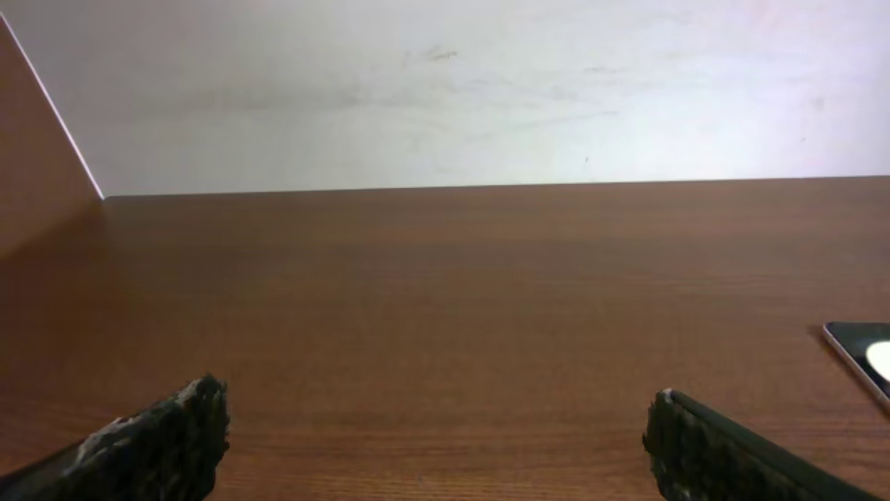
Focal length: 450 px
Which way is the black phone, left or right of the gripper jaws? right
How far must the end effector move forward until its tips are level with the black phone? 200 mm
